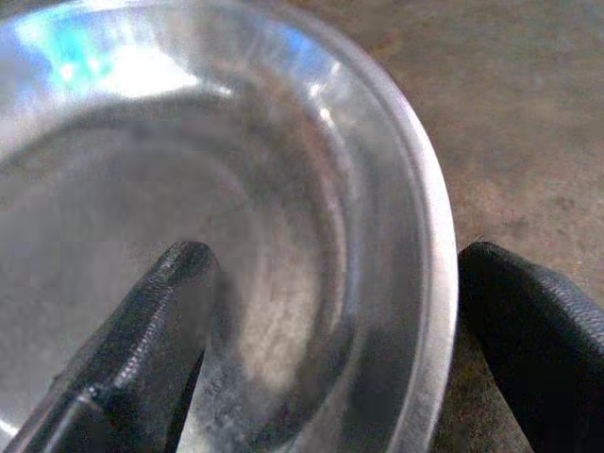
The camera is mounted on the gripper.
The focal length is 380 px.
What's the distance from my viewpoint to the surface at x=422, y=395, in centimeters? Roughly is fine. 7
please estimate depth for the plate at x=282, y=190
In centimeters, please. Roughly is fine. 12
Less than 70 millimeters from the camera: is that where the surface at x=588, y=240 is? No
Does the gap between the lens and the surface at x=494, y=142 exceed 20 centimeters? No
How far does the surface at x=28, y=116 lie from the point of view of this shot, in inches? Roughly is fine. 6
